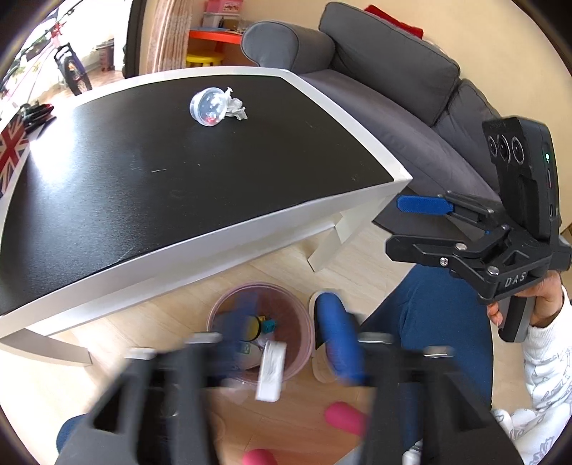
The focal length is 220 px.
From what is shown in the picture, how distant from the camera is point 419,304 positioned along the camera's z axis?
251mm

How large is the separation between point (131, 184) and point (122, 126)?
6.00 inches

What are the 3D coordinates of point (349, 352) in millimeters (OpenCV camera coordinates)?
(22, 39, 69)

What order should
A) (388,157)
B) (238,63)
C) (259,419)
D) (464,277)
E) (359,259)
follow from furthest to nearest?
(238,63), (359,259), (259,419), (388,157), (464,277)

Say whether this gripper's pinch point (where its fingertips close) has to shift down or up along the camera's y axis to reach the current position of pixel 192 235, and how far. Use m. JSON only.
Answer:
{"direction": "up", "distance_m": 0.042}

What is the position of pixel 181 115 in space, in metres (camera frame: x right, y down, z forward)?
(-0.174, -0.206, 0.281)

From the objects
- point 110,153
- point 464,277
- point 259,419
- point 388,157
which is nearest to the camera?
point 464,277

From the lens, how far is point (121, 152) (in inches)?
8.28

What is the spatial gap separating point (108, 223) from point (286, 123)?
1.020ft

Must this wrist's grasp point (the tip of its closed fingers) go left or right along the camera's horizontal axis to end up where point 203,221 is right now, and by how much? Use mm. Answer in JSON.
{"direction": "left", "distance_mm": 82}

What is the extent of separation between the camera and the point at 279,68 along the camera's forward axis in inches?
22.83

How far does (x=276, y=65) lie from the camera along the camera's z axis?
57.5cm

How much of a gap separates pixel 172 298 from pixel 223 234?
0.464 metres

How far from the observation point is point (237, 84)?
0.396 m

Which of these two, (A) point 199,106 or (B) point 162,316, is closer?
(A) point 199,106

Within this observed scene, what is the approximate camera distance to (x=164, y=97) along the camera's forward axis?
300 mm

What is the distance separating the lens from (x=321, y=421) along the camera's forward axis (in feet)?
1.577

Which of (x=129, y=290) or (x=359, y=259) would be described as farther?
(x=359, y=259)

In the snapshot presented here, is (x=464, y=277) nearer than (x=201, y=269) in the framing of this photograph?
Yes

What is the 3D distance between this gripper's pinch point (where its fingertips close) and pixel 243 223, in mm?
109

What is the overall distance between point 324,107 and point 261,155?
289 mm

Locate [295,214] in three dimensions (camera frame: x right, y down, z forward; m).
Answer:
(0.007, -0.033, 0.255)

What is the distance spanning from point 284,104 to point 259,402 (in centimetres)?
72.0

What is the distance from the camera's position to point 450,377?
48 mm

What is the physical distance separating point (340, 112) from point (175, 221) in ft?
1.508

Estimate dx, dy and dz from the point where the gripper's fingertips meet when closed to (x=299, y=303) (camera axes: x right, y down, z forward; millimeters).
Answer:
(22, 92, 314)

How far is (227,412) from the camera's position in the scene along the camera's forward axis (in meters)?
0.434
